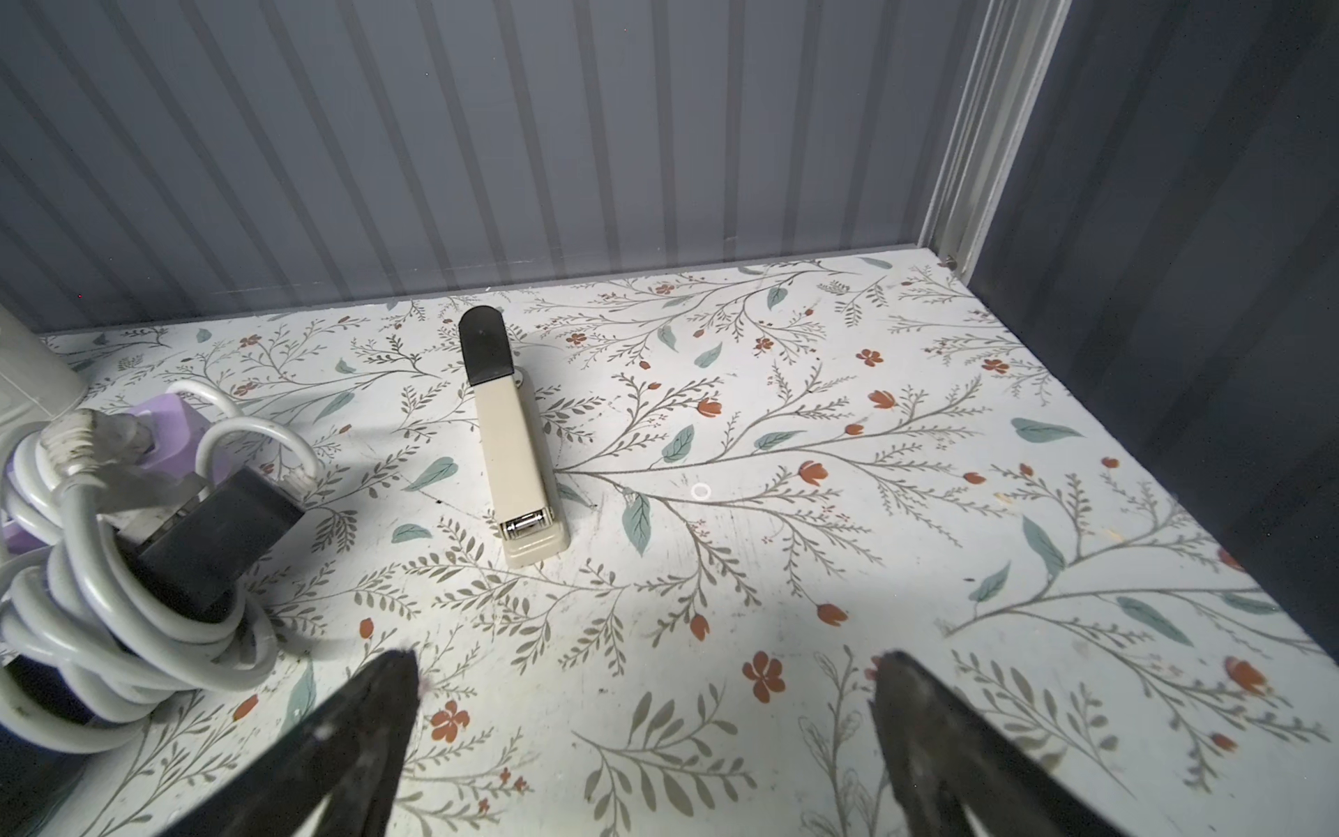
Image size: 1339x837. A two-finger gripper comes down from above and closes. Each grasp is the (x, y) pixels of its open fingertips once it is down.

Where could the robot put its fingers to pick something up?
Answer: [[467, 441], [553, 415]]

